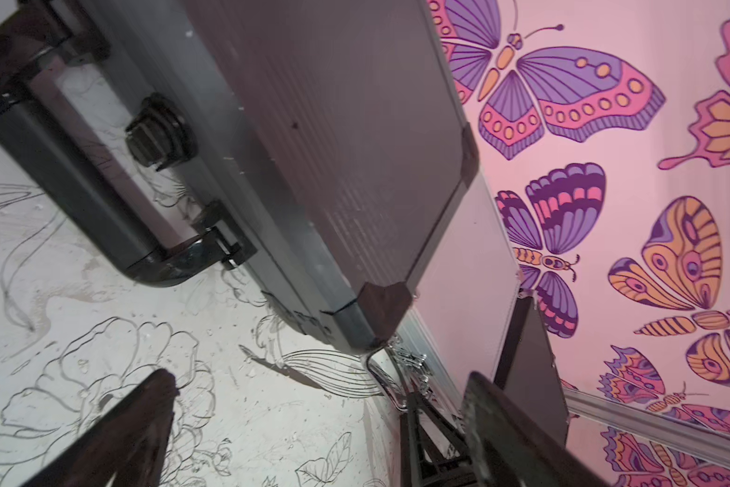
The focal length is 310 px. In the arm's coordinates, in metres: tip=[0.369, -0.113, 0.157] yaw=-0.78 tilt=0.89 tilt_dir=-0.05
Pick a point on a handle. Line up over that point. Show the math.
Handle: at (49, 30)
Going straight down, the gripper lands at: (167, 308)
Offset right in the picture ≈ -0.064 m
Offset up in the picture ≈ 0.129 m
Picture right, in the arm's axes = (cos(yaw), sin(yaw)) = (cos(-0.78), sin(-0.78)) = (0.711, -0.703)
Picture up, in the arm's axes = (-sin(yaw), cos(yaw)) = (0.703, 0.711)
Move = offset right × picture right + offset up × picture up = -0.064 × (0.711, -0.703) + 0.129 × (0.703, 0.711) = (0.045, 0.137) m
New position = tip + move = (0.369, -0.113) + (0.045, 0.137) = (0.414, 0.024) m
Distance to move = √(0.045² + 0.137²) = 0.144 m
Already lined up (within 0.02 m)? 0.144 ≥ 0.02, so no
